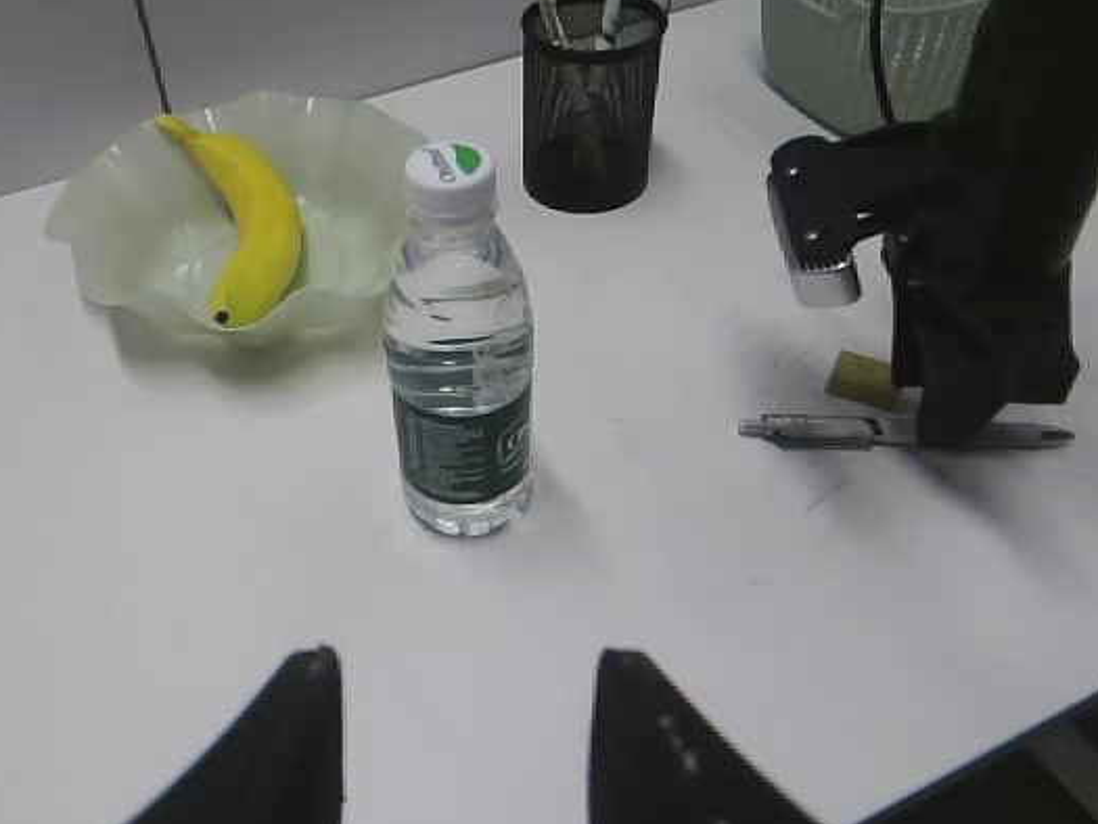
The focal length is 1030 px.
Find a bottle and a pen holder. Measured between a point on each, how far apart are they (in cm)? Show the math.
Bottle: at (454, 308), depth ≈ 36.9 cm
Pen holder: at (590, 88), depth ≈ 56.9 cm
Difference across the image ≈ 16.7 cm
Depth difference = 56.9 - 36.9 = 20.0 cm
Straight-line distance = √(difference across the image² + depth difference²) = √(16.7² + 20.0²) = 26.1 cm
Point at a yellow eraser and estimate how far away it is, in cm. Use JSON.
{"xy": [860, 379], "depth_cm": 49.3}
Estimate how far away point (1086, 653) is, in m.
0.399
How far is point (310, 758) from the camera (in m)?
0.098
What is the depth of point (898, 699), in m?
0.390
